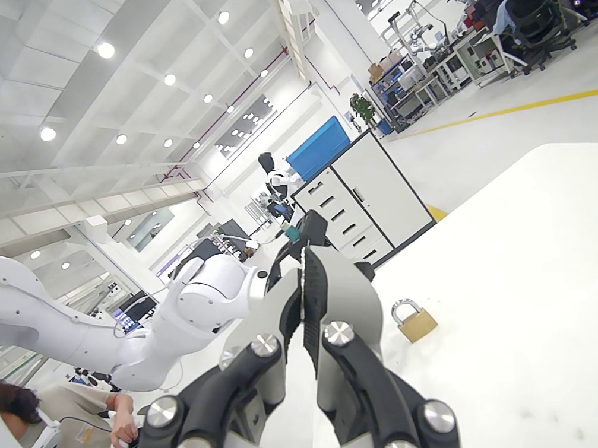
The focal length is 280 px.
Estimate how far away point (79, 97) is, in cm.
352.2
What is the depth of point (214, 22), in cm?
425.7
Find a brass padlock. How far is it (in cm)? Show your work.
Pixel: (421, 323)
Edge pixels: (399, 328), (422, 308)
Apparent size = √((422 - 399)² + (328 - 308)²) = 30 px
Real size ≈ 4.2 cm
Distance from the camera = focal length × real size / apparent size = 280 × 4.2 / 30 = 39.2 cm
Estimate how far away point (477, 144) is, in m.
2.898
